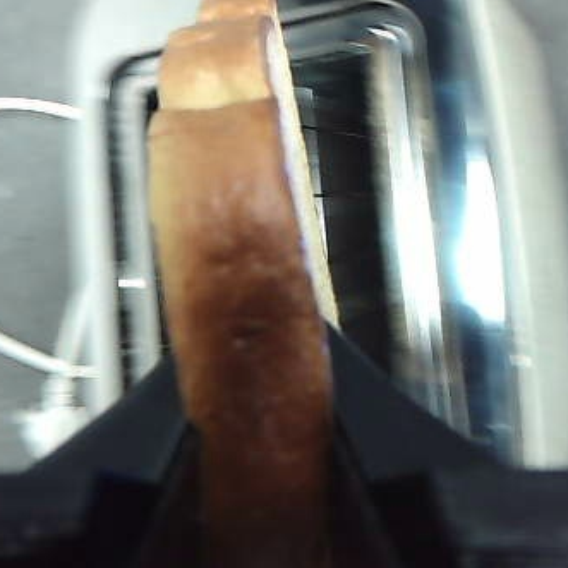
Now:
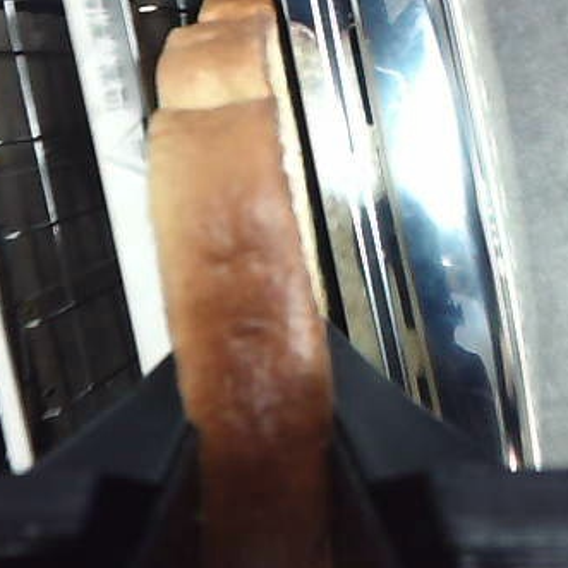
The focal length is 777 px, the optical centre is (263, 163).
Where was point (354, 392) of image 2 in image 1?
on the gripper
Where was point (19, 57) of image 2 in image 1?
hidden
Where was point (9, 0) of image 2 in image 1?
hidden
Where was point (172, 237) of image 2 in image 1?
moved
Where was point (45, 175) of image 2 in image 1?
hidden
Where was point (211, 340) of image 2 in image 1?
moved
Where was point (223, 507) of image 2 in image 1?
on the gripper
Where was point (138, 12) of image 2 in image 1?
hidden
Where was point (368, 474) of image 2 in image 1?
on the gripper
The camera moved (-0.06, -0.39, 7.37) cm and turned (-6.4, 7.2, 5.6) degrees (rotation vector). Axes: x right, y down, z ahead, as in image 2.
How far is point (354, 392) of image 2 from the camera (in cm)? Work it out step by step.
Same point in image 1: it moves with the camera, so can't triangulate
Depth by eye ≈ 9.5 cm
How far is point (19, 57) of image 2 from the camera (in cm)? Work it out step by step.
Same point in image 1: hidden, so can't triangulate
Depth by eye ≈ 22.9 cm
